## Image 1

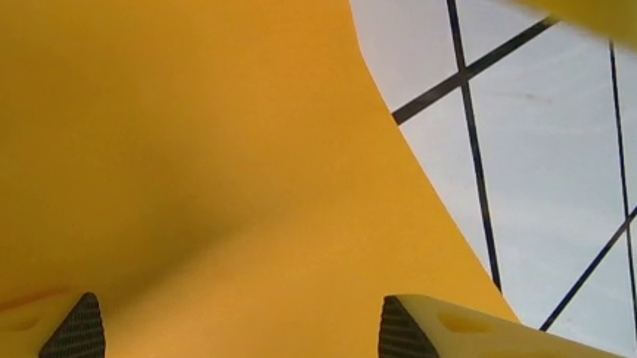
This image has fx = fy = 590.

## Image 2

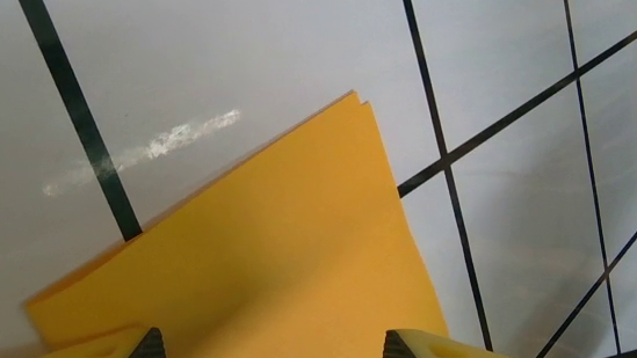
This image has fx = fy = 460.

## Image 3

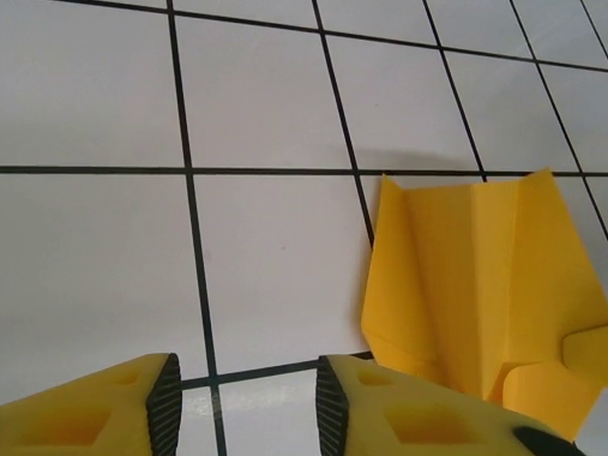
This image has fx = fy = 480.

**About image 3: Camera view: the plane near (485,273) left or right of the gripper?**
Right.

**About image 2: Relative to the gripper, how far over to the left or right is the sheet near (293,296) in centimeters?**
0.5 centimetres right.

